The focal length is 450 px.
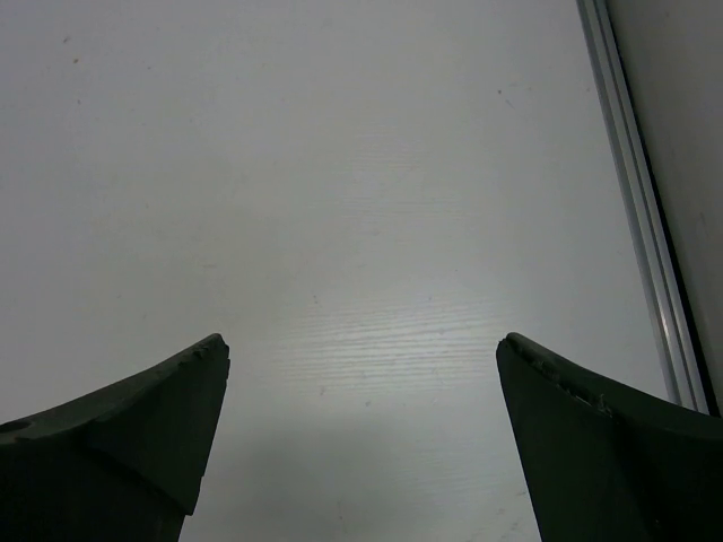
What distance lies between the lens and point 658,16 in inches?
18.59

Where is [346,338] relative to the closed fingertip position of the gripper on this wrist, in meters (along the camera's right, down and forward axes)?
(-0.016, 0.031, 0.228)

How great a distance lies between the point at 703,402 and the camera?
0.393 m

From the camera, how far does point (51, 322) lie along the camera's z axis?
360 millimetres

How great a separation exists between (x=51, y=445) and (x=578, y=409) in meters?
0.095

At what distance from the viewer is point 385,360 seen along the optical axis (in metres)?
0.374

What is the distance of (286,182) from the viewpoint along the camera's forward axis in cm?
40.8

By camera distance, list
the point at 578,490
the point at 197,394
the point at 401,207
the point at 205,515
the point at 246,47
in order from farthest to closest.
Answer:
the point at 246,47, the point at 401,207, the point at 205,515, the point at 197,394, the point at 578,490

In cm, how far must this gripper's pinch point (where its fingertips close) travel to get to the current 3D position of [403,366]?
23.4

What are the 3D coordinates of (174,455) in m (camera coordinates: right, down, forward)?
(-0.046, 0.044, 0.106)

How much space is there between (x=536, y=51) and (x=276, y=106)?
0.922 feet

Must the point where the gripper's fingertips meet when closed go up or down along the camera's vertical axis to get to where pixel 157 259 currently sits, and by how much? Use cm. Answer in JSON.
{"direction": "up", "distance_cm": 3.6}

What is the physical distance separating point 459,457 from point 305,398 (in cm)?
13.4

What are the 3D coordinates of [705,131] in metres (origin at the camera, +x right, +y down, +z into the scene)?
(0.327, -0.138, 0.424)

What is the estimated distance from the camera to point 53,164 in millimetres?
395

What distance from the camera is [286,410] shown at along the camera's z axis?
0.358 metres

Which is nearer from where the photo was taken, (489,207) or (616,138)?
(489,207)

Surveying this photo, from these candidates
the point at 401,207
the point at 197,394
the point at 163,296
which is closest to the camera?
the point at 197,394

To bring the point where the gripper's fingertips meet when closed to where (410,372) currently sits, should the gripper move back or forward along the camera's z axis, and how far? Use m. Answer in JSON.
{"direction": "forward", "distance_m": 0.225}

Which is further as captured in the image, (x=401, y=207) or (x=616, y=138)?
(x=616, y=138)

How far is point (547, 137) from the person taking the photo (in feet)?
1.455

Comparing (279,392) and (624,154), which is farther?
(624,154)

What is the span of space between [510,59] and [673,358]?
33.5 centimetres

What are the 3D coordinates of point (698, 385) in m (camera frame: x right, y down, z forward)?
(0.300, 0.101, 0.398)

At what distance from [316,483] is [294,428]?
4.6 centimetres

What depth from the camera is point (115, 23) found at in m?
0.437

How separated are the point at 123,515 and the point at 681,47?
583 mm
